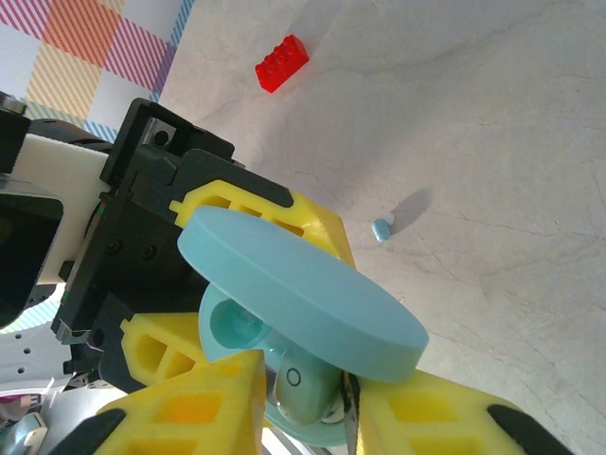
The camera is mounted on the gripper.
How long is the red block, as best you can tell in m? 0.066
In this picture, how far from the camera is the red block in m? 0.427
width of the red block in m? 0.037
